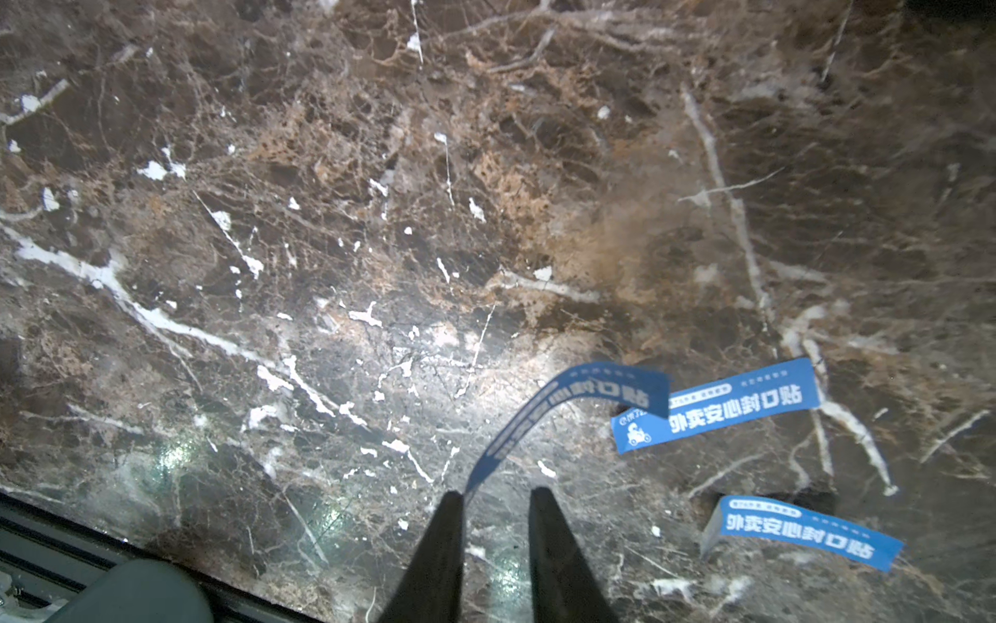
Prompt: Is the blue label at column 765, row 392 positioned to the left or right of the gripper in this frame? Tell me briefly.
Response: Right, that's it.

Prompt: How far in the gripper's pointing direction does the blue label at column 765, row 392 lie beyond the fingertips? A rough figure will do. Tell me briefly.
Response: 5 cm along the approach axis.

